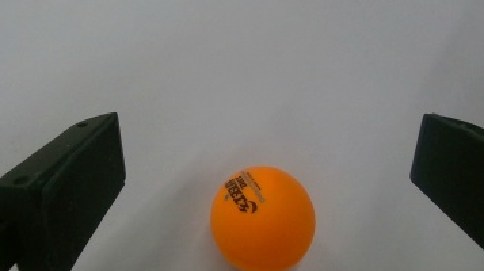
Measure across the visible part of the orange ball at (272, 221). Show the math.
Actual size ≈ 3.8 cm
Opposite edges: (210, 221), (315, 221)
Apparent size = 315 − 210 = 105 px
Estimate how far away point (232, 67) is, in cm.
18.3
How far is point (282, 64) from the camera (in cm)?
19.0
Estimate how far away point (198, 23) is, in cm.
19.9
